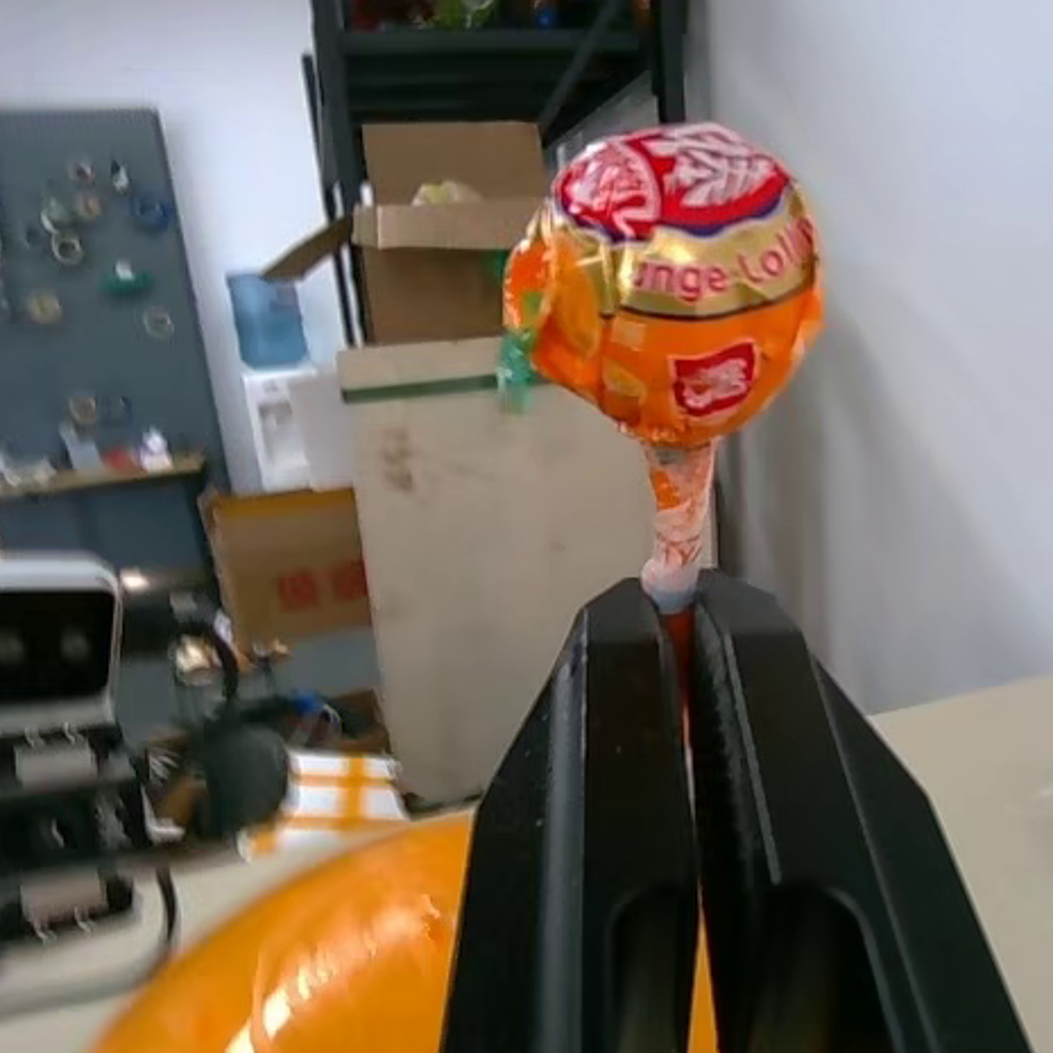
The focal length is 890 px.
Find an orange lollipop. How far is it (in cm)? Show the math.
Pixel: (669, 275)
Edges: (506, 273), (771, 402)
Apparent span = √((771 − 506)² + (402 − 273)²) = 295 px
Actual span ≈ 3.0 cm
Distance = focal length × actual span ÷ apparent span = 890 × 3.0 ÷ 295 = 9.1 cm
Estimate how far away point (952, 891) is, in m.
0.060
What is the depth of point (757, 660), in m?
0.077
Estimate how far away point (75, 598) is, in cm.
26.7
